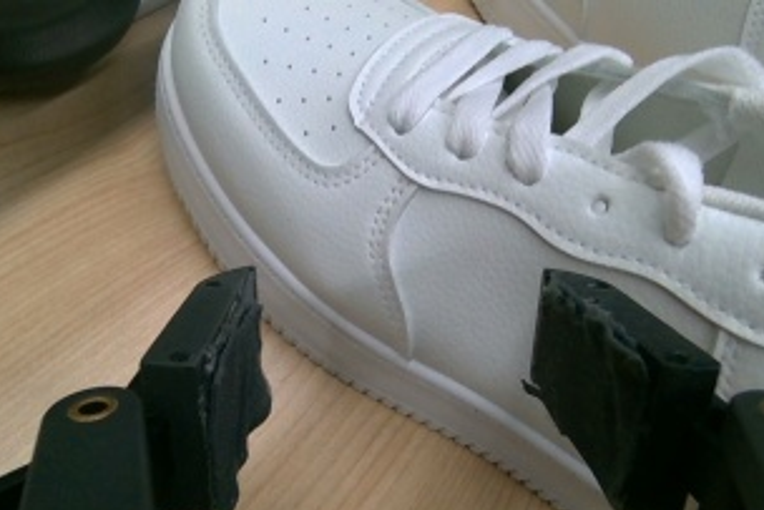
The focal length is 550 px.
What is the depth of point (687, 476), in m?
0.073
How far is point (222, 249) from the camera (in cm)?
16.9
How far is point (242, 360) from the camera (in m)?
0.086
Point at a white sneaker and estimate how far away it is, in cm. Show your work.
Location: (378, 179)
Endpoints: (404, 411), (627, 71)
Apparent size = √((627 − 404)² + (411 − 71)²) = 407 px
True size ≈ 10.7 cm
Distance from the camera = focal length × true size / apparent size = 550 × 10.7 / 407 = 14.5 cm
